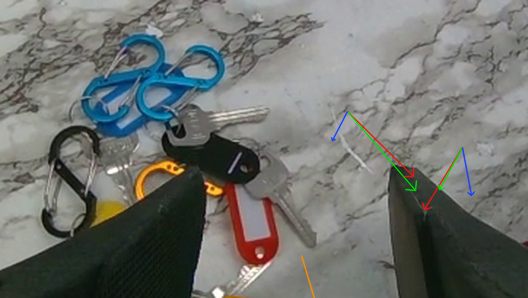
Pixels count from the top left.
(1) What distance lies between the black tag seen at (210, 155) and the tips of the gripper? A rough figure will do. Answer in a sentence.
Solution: The straight-line distance between the gripper tips and the black tag seen at (210, 155) is 131 millimetres.
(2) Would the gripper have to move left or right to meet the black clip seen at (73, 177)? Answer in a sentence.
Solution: With the gripper as reference, the black clip seen at (73, 177) sits to the left.
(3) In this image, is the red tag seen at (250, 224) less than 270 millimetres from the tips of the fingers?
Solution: yes
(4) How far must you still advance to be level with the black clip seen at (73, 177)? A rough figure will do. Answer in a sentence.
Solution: Moving straight along its axis, the tool tip reaches the level of the black clip seen at (73, 177) after 60 millimetres.
